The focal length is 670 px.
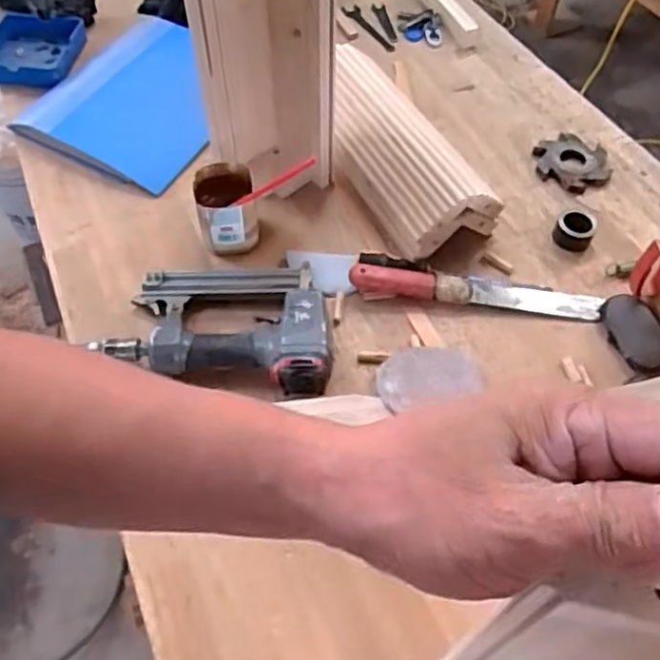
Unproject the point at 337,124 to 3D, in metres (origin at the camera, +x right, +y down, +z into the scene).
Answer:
(0.008, -0.277, 0.854)

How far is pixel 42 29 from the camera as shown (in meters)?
0.996

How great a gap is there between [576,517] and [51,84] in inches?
39.37

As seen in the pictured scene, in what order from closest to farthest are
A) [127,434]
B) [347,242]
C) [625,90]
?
[127,434]
[347,242]
[625,90]

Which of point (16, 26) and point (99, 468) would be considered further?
point (16, 26)

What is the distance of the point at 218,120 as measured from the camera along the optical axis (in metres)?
0.856

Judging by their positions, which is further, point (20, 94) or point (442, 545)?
point (20, 94)

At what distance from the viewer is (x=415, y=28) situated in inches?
42.14

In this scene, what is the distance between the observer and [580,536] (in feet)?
0.721

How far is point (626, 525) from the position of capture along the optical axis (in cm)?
22.0

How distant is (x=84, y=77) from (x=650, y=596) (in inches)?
39.01

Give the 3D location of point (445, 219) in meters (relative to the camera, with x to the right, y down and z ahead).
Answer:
(0.133, -0.134, 0.772)

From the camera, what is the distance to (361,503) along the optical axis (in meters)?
0.239

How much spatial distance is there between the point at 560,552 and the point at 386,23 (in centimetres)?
106.0

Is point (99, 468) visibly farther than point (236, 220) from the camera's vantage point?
No

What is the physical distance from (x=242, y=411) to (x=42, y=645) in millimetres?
1310

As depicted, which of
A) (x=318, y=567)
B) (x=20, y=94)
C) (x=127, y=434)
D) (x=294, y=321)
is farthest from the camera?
(x=20, y=94)

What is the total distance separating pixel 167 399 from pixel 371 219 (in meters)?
0.602

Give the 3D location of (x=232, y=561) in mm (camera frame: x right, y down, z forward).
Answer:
(-92, 206, 653)

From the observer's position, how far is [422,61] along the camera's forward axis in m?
1.049

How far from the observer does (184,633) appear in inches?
24.86

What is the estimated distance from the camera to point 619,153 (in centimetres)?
93.2

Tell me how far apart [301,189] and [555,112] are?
412 mm
